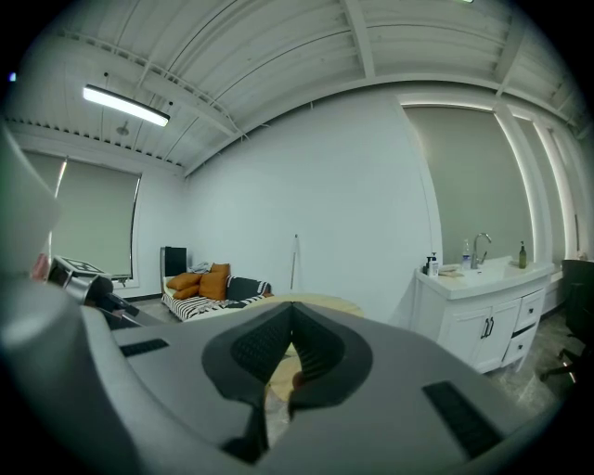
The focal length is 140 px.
depth from camera for the spot at pixel (308, 265)
Give it in meters. No need to be exact.
The depth of the spot at pixel (308, 265) is 1.2 metres.
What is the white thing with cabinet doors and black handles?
It is a sink vanity with a faucet on top.
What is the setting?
A white-walled room with a sink and seating
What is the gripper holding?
The gripper does not appear to be holding anything.
distance from camera to the spot at pixel (390, 252)? Give it in meters. No need to be exact.
The spot at pixel (390, 252) sits 0.9 metres from the camera.
does the table located at (342, 305) exceed 1.3 metres in distance from the camera
nope
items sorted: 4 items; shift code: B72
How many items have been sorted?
4 items
